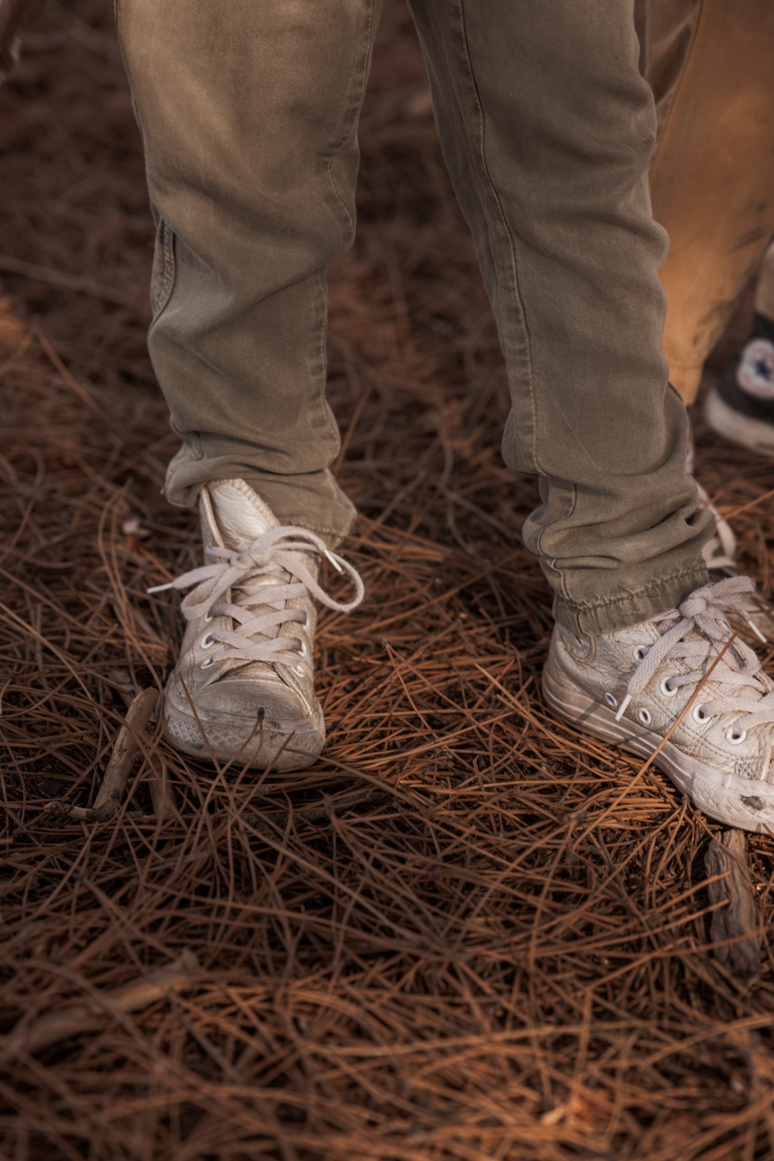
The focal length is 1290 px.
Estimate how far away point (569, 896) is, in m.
0.650
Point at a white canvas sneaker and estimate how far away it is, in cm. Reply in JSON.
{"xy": [251, 637], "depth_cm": 72.3}
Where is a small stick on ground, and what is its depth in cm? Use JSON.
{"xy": [735, 901], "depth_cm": 63.7}
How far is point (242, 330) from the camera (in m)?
0.700
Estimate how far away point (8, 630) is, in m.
0.799
